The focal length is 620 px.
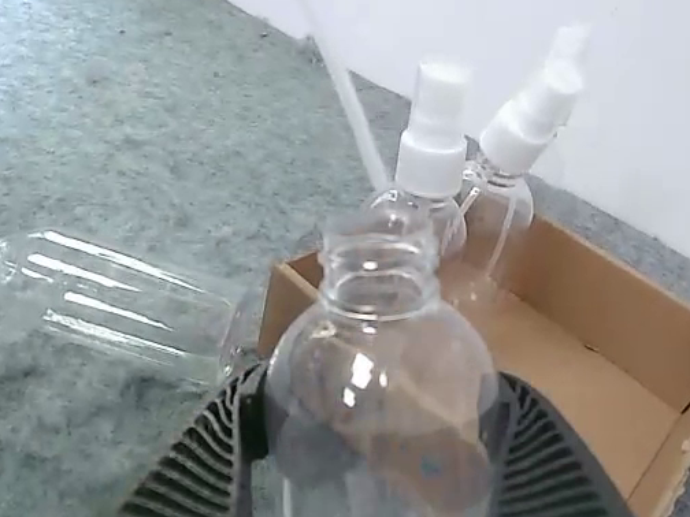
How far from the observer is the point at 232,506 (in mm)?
91

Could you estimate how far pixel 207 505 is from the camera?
0.090 metres

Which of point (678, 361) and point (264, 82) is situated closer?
point (678, 361)

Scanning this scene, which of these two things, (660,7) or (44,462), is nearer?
(44,462)

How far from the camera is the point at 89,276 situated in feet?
1.011

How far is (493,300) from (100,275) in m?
0.211

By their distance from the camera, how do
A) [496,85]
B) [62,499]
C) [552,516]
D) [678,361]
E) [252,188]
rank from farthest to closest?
[496,85] → [252,188] → [678,361] → [62,499] → [552,516]

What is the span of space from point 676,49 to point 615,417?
0.267 m

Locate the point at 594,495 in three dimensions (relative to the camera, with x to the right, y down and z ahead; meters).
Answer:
(0.035, 0.034, 0.085)

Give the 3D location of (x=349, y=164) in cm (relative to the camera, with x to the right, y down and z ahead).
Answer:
(0.4, -6.9, 45.2)

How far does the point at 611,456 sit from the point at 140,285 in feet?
0.790

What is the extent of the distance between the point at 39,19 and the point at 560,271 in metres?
0.450

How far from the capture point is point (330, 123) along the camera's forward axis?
49.1cm

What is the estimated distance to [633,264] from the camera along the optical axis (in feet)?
1.393

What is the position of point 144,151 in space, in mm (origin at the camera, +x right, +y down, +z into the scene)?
(-125, -67, 397)

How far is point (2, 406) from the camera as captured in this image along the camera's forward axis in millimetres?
242

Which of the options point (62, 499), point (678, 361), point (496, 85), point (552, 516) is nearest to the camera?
point (552, 516)

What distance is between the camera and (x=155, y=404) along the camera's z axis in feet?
0.853

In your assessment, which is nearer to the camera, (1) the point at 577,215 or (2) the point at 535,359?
(2) the point at 535,359

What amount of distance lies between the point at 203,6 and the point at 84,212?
0.357 metres

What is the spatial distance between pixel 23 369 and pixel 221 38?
0.391 meters

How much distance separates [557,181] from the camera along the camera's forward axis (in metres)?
0.499

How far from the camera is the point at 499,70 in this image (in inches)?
19.64
